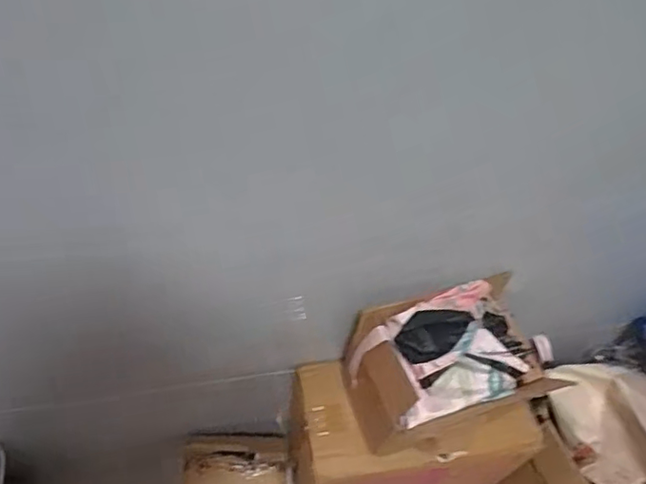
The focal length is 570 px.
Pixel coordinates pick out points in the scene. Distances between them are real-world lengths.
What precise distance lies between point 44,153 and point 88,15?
7.18 inches

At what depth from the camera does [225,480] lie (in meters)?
1.01

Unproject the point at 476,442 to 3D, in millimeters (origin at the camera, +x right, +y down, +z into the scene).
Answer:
(222, 291, 830)

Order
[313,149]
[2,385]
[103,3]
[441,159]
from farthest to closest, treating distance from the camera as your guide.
[2,385], [441,159], [313,149], [103,3]

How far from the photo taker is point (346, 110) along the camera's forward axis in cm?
48.6

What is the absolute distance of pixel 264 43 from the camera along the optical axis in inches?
14.65

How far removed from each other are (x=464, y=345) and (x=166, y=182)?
427 mm

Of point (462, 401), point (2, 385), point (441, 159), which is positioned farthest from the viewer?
point (2, 385)

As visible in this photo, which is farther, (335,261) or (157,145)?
(335,261)

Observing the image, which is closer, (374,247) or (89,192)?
(89,192)

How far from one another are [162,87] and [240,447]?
31.81 inches

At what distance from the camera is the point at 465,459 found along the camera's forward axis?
2.803 feet

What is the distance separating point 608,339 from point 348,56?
0.86m

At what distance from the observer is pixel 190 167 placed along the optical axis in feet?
1.63

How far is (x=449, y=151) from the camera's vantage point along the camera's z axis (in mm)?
566

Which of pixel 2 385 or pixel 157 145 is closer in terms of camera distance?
pixel 157 145

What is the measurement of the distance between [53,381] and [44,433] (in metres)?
0.16

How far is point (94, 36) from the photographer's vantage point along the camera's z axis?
0.33m

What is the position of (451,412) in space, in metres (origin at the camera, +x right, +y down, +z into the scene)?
(0.155, 0.205, 0.688)

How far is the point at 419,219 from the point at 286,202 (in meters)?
0.17

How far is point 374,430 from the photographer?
2.548 ft

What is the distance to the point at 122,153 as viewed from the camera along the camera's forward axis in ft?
1.51

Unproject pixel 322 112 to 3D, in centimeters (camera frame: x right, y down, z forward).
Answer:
(-0.1, -10.9, 47.7)
